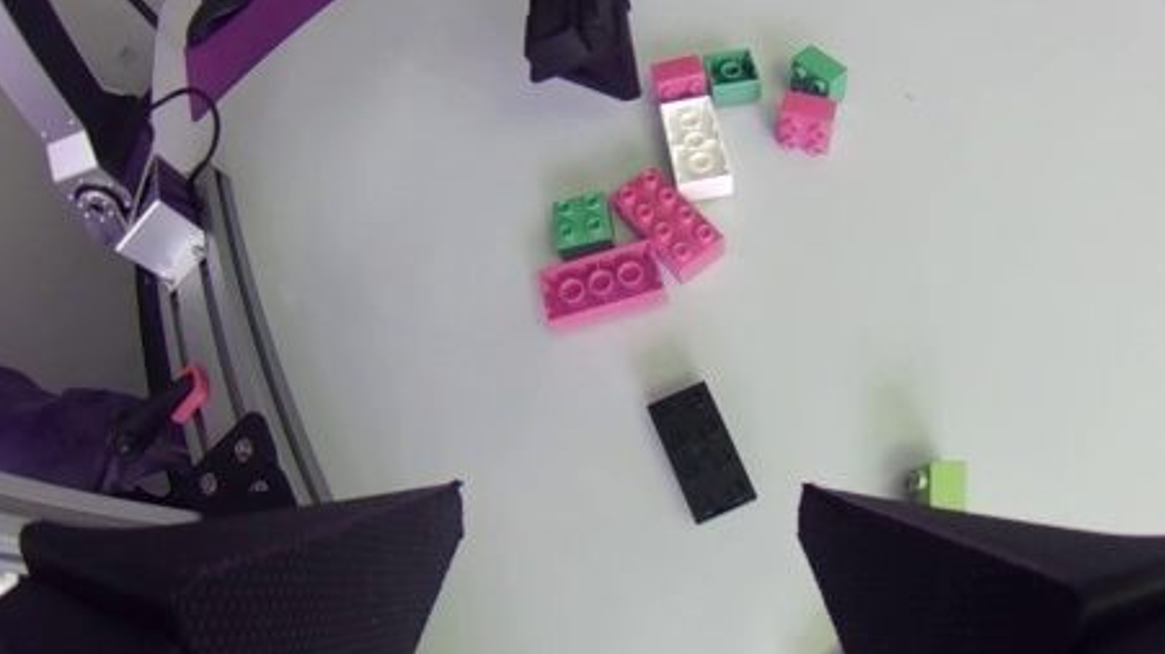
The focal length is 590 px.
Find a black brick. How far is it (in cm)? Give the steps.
Location: (703, 451)
Opposite edges: (671, 387), (727, 512)
Apparent span = sqrt((727 - 671)^2 + (512 - 387)^2) = 137 px
Real span ≈ 6.6 cm
Distance from the camera = focal length * real span / apparent span = 590 * 6.6 / 137 = 28.4 cm
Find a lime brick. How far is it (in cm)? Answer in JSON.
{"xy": [941, 479], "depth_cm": 23.9}
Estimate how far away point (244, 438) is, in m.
0.290
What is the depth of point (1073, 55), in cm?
33.3
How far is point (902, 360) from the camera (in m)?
0.290
